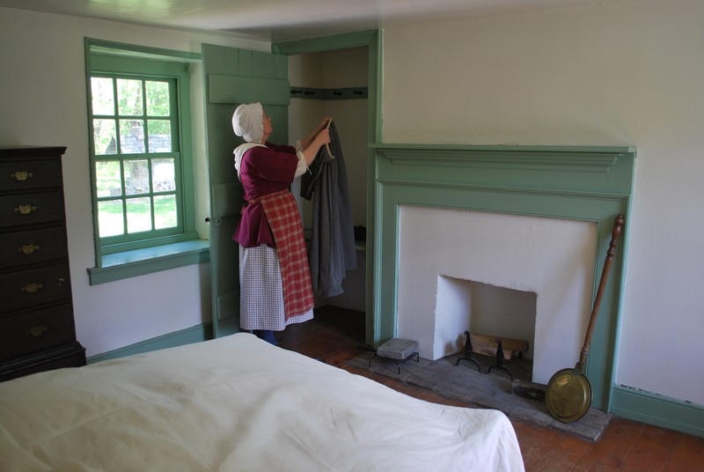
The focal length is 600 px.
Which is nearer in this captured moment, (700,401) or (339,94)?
(700,401)

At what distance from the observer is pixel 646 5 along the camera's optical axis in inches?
107

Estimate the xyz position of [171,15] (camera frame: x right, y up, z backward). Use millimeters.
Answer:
(-939, 1145, -3137)

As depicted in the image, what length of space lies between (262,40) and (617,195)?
8.23 ft

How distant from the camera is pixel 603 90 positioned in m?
2.90

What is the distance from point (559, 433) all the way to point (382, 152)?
1.83 metres

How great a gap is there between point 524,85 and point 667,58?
0.67 meters

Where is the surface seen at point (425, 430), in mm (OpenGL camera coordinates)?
(195, -515, -1604)

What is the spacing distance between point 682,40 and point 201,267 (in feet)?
9.61

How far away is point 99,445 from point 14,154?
1.72 metres

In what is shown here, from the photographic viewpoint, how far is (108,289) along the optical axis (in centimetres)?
343

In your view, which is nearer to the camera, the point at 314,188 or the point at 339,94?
the point at 314,188

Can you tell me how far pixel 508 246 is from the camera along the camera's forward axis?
329 centimetres

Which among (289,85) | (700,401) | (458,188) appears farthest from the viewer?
(289,85)

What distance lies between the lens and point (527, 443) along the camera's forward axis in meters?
2.79

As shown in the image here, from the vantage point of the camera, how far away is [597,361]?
3039 mm

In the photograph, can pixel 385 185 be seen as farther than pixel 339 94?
No

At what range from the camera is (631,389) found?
299cm

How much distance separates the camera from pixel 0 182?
2.64 m

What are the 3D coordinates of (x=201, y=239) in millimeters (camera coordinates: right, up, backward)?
(-1033, -27, -4133)

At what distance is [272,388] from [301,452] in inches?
13.5

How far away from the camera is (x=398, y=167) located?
143 inches

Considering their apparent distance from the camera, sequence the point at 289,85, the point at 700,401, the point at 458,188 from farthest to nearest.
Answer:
1. the point at 289,85
2. the point at 458,188
3. the point at 700,401
